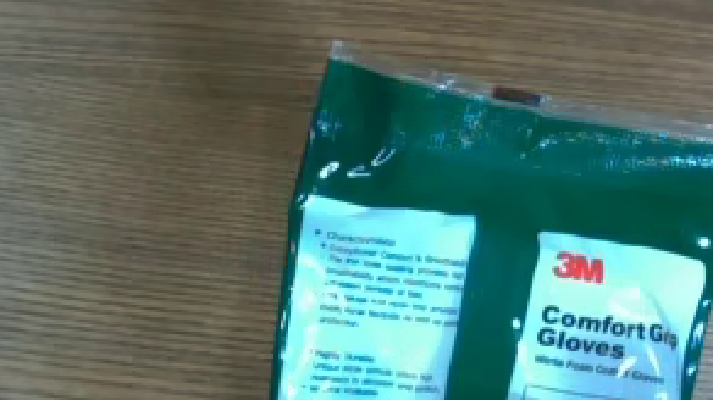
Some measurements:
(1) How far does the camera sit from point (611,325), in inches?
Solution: around 9.6 in
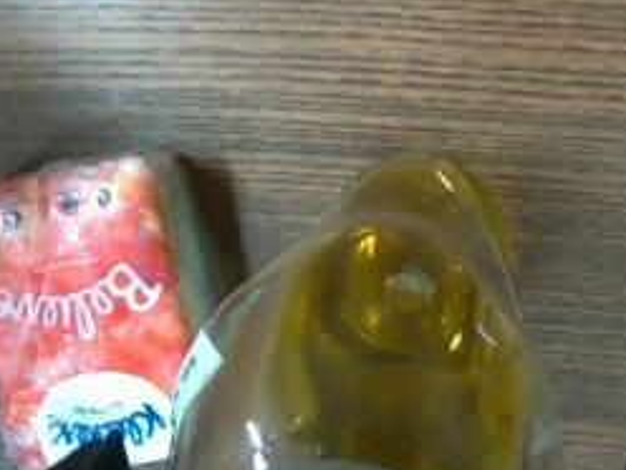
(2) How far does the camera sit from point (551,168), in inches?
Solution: around 7.9 in
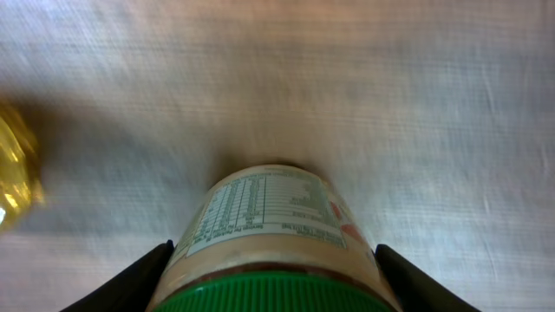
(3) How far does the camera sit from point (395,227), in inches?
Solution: around 4.9 in
